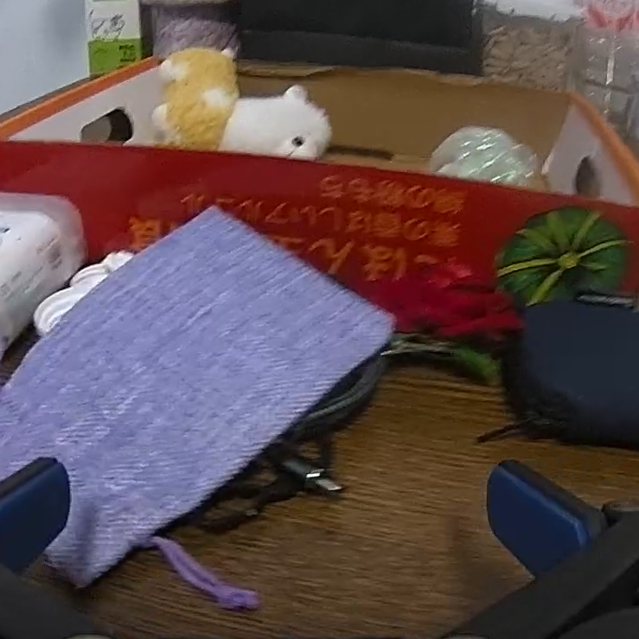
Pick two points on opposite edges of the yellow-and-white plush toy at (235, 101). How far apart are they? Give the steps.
Physical size: about 10.9 cm
Opposite edges: (164, 95), (322, 110)
Size in the image = sqrt((322 - 164)^2 + (110 - 95)^2) = 159 px
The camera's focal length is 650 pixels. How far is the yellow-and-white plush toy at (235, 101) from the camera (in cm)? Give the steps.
Distance from the camera = focal length * physical size / size in the image = 650 * 10.9 / 159 = 44.6 cm
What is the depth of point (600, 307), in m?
0.25
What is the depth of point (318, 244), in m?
0.28
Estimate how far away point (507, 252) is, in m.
0.26
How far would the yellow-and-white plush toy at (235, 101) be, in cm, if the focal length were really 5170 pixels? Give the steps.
Distance from the camera = focal length * physical size / size in the image = 5170 * 10.9 / 159 = 354.4 cm
